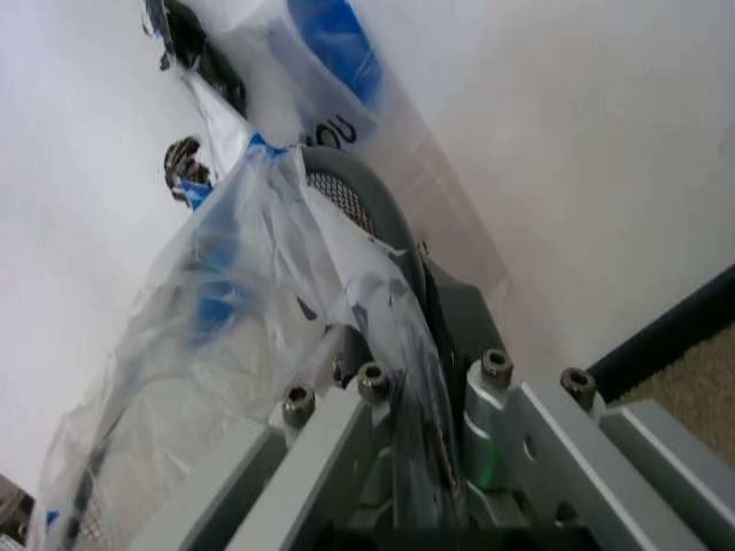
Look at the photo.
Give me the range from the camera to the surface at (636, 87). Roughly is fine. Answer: Around 350 millimeters.
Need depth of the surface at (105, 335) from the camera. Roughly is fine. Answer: The camera is 547 millimeters from the surface at (105, 335).
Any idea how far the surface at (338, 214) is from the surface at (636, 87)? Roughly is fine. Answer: 362 millimeters
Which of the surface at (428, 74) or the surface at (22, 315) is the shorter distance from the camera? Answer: the surface at (428, 74)
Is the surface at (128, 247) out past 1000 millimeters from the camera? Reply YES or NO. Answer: NO
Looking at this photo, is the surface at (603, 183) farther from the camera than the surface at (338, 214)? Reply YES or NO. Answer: YES
